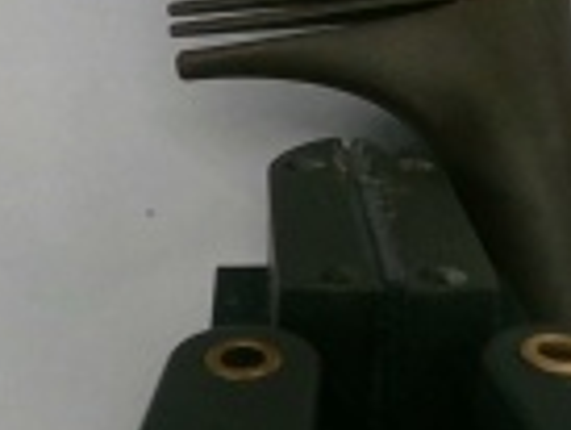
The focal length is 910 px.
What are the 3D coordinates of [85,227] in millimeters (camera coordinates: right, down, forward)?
(-26, 2, 120)

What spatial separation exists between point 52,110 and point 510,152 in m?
0.06

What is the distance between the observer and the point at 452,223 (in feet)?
0.28

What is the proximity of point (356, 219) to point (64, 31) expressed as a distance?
0.06m

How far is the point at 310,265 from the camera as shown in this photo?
3.18 inches

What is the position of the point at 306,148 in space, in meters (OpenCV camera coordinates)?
(0.002, -0.007, 0.101)

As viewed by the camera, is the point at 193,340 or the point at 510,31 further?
the point at 510,31

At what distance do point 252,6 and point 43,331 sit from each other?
50 mm

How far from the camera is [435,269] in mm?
79

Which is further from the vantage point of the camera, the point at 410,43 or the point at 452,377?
the point at 410,43

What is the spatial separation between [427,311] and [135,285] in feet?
0.17

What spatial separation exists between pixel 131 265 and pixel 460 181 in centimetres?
4.5

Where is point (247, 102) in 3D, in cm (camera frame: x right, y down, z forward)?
(-0.5, -1.4, 11.6)

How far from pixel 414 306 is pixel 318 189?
21 mm

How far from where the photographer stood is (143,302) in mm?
116

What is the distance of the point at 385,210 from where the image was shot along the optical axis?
89mm

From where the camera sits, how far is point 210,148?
0.390 ft

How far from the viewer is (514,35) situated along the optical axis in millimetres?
97

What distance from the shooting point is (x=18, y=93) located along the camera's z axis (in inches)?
5.01

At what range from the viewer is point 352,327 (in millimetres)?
78
